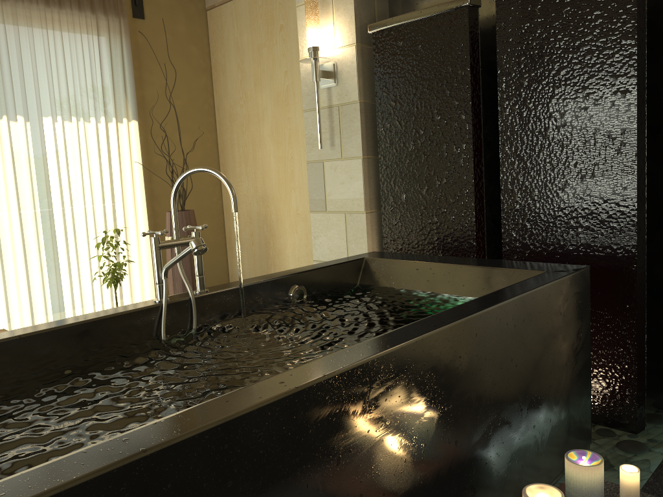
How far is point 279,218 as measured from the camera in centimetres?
430

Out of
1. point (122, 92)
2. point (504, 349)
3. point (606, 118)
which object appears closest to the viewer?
point (504, 349)

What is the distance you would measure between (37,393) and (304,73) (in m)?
2.48

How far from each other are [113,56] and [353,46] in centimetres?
188

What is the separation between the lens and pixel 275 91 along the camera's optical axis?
163 inches

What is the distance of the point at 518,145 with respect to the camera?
8.49ft

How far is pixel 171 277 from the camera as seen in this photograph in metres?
3.68

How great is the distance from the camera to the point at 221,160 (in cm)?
471

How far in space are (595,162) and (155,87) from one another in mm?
3206

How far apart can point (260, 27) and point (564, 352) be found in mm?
3189

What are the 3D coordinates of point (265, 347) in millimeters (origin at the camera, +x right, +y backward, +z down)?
(-204, -1783, 336)

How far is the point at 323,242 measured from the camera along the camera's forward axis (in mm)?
3527

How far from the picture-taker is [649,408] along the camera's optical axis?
2.60m

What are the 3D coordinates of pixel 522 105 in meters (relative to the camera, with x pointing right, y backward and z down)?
(0.85, -2.55, -0.60)

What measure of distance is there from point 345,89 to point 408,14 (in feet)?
1.80

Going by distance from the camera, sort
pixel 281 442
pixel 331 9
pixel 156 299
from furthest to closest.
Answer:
pixel 331 9 > pixel 156 299 > pixel 281 442

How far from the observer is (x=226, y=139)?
4.63 m

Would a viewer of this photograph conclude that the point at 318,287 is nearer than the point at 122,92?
Yes

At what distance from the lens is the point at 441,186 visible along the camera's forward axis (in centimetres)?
290

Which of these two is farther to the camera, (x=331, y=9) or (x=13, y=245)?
(x=13, y=245)

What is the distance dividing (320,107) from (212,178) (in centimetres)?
171

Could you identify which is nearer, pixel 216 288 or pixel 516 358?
pixel 516 358

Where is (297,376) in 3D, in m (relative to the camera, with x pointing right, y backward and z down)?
(-0.07, -1.17, 0.28)
